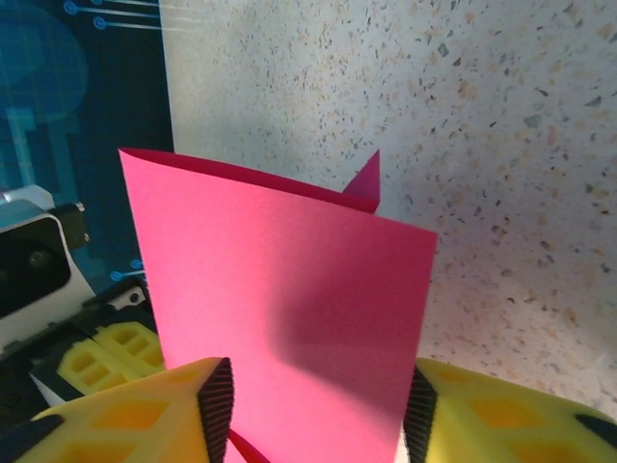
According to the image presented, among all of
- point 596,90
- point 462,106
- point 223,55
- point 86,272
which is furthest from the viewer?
point 86,272

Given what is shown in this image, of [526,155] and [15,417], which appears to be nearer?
[526,155]

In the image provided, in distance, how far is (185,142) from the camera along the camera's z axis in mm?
559

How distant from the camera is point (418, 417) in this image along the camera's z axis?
0.074m

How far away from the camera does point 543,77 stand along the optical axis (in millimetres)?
95

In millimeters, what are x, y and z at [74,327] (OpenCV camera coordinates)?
(-116, 45, 184)

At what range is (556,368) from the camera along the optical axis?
10.2cm

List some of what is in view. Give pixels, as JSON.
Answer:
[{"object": "paper", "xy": [290, 308]}]

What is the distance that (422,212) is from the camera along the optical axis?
140mm

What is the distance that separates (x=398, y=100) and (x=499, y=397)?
0.361 feet

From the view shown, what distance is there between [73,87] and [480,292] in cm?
74.1

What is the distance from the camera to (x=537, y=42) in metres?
0.095

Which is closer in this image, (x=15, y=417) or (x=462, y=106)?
(x=462, y=106)

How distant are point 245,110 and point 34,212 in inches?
6.92

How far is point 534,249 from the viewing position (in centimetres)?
10.3

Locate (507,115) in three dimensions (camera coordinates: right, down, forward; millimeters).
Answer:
(55, -34, 105)

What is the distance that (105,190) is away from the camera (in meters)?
0.694

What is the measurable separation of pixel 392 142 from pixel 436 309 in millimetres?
66
